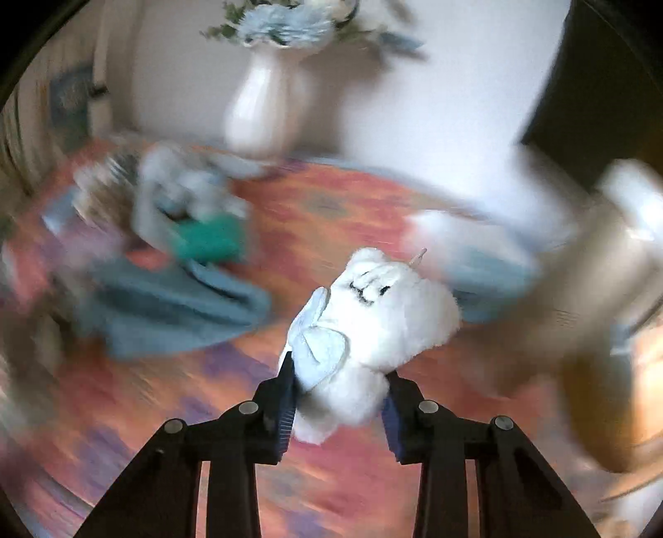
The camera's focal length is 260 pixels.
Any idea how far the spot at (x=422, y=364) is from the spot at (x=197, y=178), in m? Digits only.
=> 0.234
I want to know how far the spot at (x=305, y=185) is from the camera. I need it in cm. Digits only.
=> 27.5
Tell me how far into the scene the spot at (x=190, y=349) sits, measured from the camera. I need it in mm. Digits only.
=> 134
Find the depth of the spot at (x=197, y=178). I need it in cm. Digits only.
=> 18.0
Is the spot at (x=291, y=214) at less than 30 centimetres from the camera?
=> yes
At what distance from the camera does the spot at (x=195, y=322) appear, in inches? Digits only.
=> 5.5
